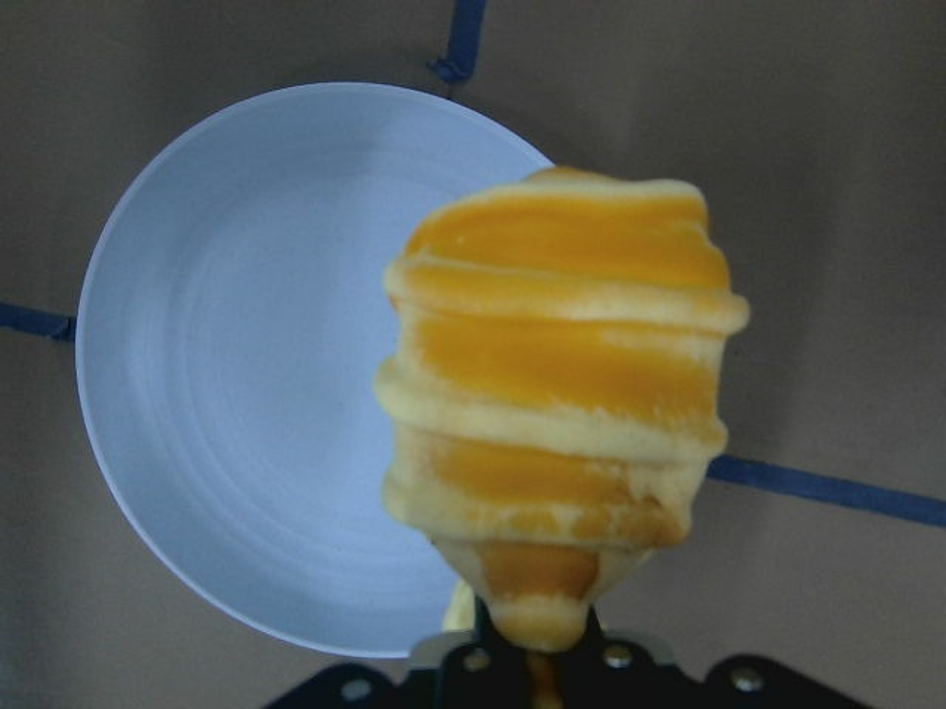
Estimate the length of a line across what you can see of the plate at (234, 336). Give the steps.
Real size ≈ 19.3 cm
Edge pixels: (228, 612), (346, 83)
Apparent size = sqrt((346 - 228)^2 + (612 - 83)^2) = 542 px
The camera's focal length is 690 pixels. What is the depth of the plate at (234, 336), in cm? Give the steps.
Depth = focal length * real size / apparent size = 690 * 19.3 / 542 = 24.6 cm
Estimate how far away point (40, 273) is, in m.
0.263
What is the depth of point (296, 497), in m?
0.266
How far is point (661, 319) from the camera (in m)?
0.110
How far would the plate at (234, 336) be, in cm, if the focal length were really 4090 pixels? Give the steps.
Depth = focal length * real size / apparent size = 4090 * 19.3 / 542 = 145.6 cm
